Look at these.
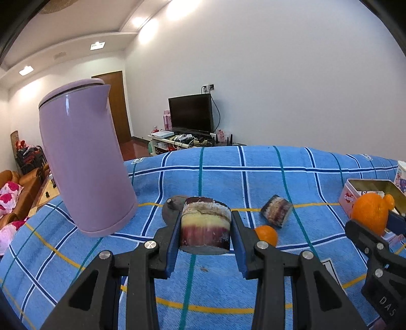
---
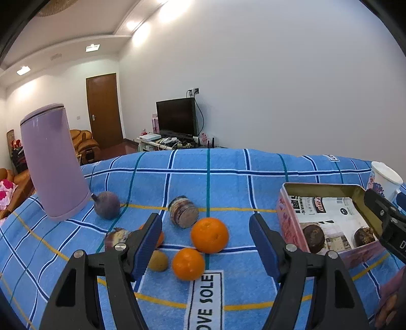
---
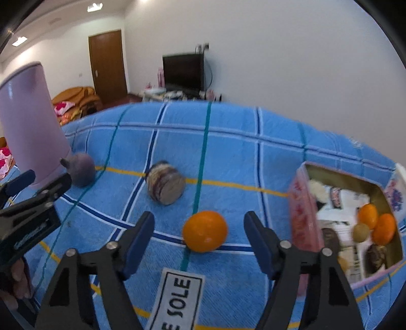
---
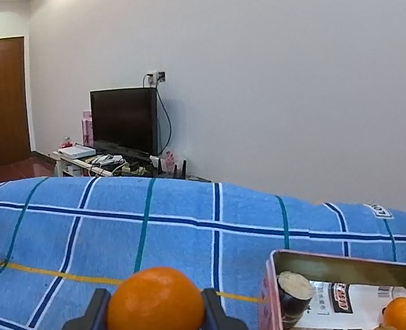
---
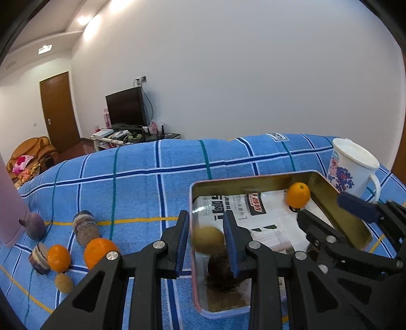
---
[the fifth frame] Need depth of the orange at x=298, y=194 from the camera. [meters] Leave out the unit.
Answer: 0.183
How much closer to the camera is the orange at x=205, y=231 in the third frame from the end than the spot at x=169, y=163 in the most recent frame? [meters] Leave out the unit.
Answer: 0.123
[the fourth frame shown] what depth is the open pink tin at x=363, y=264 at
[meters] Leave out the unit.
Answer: 0.228
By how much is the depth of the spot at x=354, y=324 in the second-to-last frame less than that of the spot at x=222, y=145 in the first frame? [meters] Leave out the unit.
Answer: 1.296
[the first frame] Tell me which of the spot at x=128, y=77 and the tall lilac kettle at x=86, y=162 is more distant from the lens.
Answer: spot at x=128, y=77
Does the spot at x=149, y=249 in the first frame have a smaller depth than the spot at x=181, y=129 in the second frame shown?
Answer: yes
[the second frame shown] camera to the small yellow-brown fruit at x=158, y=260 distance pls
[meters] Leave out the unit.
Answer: 0.150
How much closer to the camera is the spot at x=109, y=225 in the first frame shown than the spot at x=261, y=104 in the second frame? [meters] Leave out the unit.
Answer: 0.989
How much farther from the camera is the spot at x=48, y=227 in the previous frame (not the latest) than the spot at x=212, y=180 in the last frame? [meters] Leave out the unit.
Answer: 0.077
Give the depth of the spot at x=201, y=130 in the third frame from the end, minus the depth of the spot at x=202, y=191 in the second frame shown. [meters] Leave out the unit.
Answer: -0.057
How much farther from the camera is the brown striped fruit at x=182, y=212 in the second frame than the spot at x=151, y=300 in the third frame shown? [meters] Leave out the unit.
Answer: 0.114
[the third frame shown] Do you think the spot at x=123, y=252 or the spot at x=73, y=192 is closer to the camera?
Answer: spot at x=123, y=252
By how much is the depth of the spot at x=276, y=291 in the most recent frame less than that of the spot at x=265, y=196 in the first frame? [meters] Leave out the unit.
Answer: 0.205
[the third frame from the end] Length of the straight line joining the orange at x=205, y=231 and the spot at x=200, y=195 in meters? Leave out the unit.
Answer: 0.065
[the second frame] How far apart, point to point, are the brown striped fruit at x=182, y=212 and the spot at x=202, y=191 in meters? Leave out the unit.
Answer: 0.079
